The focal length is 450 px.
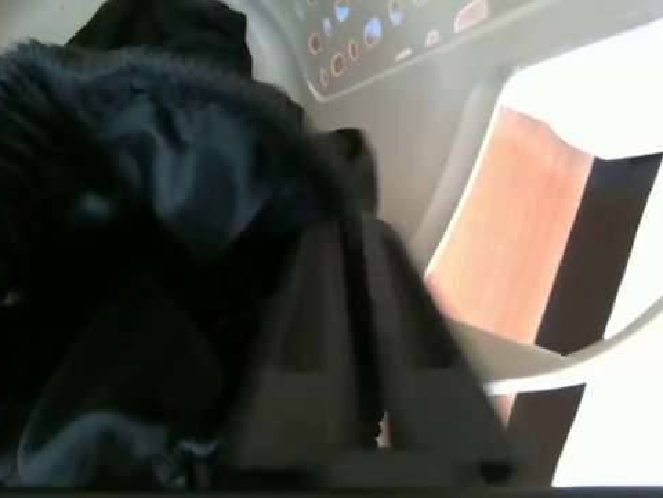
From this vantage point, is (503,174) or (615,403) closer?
(615,403)

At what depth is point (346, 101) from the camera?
38.9 centimetres

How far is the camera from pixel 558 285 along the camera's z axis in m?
0.563

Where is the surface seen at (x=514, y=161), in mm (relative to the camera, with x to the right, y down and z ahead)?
(222, -106, 550)

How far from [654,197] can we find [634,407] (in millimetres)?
220

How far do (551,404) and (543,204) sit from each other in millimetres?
238

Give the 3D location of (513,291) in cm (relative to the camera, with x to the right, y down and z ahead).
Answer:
(22.4, 5.2, 55.9)

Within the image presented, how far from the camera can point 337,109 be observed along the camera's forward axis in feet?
1.318

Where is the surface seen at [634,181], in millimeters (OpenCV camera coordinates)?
(340, -75, 511)

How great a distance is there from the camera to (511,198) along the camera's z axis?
55.2cm

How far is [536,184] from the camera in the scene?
1.828 feet

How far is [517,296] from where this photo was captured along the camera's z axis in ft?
1.839

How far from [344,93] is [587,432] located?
420 mm

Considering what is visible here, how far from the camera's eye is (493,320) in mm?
555

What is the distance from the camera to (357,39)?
0.362 m

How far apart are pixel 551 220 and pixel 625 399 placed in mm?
217

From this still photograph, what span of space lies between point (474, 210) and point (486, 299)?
0.357ft

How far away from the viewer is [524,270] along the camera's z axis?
56.1 centimetres

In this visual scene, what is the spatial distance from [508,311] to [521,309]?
0.68 inches

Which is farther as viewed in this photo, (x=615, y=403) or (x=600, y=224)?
(x=600, y=224)
